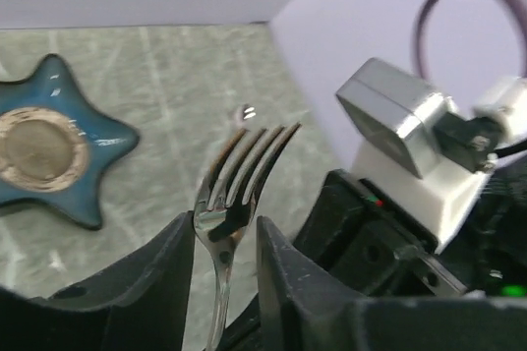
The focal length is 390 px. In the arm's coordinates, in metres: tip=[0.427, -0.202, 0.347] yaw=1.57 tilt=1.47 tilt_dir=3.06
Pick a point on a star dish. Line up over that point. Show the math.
Star dish: pixel (36, 146)
Spot straight below the gripper: (27, 334)
Offset right in the picture ≈ -0.049 m, ignoring height (the point only appears right of the landing spot because of the viewpoint)
Offset up in the picture ≈ 0.195 m
Picture right, in the arm's axes = (cos(yaw), sin(yaw)) = (cos(1.57), sin(1.57)) = (0.001, 1.000)
Picture up, in the arm's axes = (-sin(yaw), cos(yaw)) = (-1.000, 0.001)
Move = offset right × picture right + offset up × picture up = -0.049 × (0.001, 1.000) + 0.195 × (-1.000, 0.001) = (-0.195, -0.049) m
New position = tip + move = (0.427, -0.202) + (-0.195, -0.049) = (0.232, -0.251) m
Length of the move = √((-0.195)² + (-0.049)²) = 0.201 m
Lined up before moving (within 0.02 m)? 0.201 ≥ 0.02, so no
